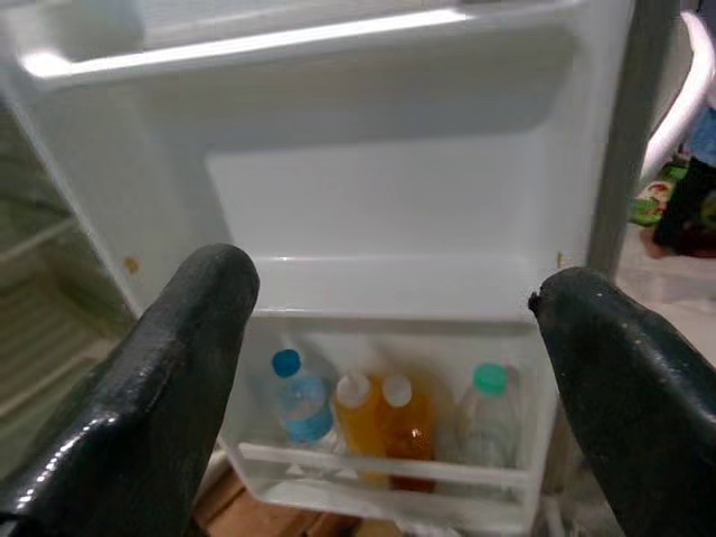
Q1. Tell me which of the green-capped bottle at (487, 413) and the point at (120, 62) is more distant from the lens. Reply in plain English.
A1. Farther: the green-capped bottle at (487, 413)

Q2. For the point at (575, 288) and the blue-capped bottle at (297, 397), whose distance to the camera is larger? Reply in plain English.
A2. The blue-capped bottle at (297, 397), it's more distant.

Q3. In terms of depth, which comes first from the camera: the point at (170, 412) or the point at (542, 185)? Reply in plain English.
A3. Closer: the point at (170, 412)

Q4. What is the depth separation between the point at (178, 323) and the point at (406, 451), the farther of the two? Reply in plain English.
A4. Depth difference is 15.8 inches.

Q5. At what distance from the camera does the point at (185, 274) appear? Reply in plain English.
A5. Estimated at 3.3 inches.

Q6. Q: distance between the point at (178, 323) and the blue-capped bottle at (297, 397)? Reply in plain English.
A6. ~16.2 inches

